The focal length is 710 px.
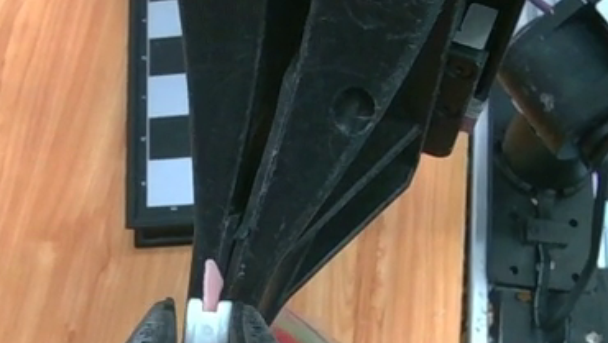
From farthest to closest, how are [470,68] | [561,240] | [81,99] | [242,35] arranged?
[81,99] > [561,240] > [470,68] > [242,35]

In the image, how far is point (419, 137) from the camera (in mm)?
179

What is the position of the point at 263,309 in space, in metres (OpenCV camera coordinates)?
(-0.010, 0.032, 0.163)

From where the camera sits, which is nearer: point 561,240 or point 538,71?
point 538,71

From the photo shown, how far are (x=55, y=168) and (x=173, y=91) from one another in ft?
0.362

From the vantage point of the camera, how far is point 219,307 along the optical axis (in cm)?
15.2

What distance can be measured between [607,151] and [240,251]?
13.14 inches

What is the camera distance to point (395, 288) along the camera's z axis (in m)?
0.497

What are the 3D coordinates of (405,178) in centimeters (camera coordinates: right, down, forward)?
(2.6, 0.2, 19.4)

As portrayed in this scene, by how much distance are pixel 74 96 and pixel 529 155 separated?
344 millimetres

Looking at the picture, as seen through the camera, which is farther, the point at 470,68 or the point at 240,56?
the point at 470,68

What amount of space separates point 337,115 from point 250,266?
40mm

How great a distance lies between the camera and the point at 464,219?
526 mm

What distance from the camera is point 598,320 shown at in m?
0.489

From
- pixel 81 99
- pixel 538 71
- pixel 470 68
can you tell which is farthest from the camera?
pixel 81 99

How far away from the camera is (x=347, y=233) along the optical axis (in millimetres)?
191

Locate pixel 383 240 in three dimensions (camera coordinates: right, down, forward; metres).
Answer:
(0.055, 0.050, 0.514)

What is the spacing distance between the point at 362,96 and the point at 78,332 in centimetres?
39.4

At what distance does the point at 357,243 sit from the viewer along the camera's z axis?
0.512m

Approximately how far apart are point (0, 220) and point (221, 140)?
418mm

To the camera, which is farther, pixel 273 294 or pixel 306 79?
pixel 273 294

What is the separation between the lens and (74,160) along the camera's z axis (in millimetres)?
534

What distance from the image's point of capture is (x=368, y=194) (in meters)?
0.188
